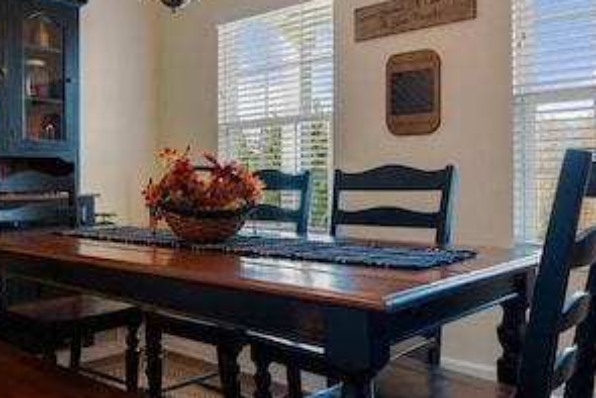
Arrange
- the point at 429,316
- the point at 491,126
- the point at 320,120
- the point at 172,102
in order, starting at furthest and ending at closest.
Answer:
the point at 172,102, the point at 320,120, the point at 491,126, the point at 429,316

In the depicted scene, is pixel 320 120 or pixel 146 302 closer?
pixel 146 302

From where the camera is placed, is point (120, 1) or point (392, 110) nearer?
point (392, 110)

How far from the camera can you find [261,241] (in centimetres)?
193

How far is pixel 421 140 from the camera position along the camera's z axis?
3.38 meters

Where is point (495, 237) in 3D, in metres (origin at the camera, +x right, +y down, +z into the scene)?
(0.93, 0.18, 3.20)

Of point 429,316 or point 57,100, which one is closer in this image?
point 429,316

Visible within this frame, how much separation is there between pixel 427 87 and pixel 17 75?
230cm

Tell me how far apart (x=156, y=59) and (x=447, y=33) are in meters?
2.23

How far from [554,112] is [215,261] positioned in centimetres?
214

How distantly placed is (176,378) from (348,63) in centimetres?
203

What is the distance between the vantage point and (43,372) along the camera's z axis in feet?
5.11

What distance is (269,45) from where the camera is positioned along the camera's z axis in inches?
155

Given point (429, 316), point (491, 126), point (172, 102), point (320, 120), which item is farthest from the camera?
point (172, 102)

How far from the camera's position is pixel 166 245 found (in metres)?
1.84

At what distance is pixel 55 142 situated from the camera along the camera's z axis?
3.40 m

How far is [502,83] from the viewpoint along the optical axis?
3145 millimetres

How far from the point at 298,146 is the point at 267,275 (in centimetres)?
258

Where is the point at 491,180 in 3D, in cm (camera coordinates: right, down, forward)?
(92, -10, 320)

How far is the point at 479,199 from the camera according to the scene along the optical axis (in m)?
3.24

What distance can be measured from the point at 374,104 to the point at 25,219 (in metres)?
2.08

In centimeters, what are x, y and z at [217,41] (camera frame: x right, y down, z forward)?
(-60, -115, 417)

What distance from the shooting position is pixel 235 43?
409 centimetres
